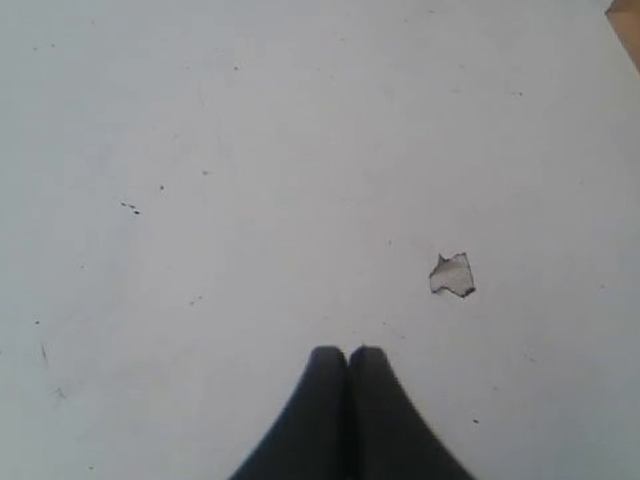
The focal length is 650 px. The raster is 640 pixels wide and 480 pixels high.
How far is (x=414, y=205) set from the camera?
12.04 inches

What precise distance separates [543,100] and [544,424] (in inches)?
7.15

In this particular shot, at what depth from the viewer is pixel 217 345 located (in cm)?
25.6

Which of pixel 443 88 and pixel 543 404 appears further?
pixel 443 88

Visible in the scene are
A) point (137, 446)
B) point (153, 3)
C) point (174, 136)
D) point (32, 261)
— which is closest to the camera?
point (137, 446)

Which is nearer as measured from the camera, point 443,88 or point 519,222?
point 519,222

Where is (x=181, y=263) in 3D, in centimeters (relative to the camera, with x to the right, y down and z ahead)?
(-5.7, 1.0, 27.1)

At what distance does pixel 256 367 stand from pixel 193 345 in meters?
0.026

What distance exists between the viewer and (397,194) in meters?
0.308

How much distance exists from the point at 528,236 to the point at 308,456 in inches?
9.79

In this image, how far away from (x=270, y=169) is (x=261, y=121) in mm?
29

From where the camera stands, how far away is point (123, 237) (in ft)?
0.895

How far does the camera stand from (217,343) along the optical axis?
0.256 m

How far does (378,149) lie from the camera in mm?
320

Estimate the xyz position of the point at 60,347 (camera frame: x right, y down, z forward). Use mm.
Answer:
(-95, 39, 246)

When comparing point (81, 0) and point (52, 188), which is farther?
point (81, 0)

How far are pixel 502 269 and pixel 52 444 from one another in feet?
0.635

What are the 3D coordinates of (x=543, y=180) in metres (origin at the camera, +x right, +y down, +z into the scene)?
(0.113, -0.030, 0.327)

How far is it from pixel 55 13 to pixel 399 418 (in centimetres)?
30.9

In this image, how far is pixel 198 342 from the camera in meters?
0.255

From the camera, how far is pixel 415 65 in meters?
0.354

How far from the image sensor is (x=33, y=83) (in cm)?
30.5

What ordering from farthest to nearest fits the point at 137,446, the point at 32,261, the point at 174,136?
the point at 174,136 > the point at 32,261 > the point at 137,446
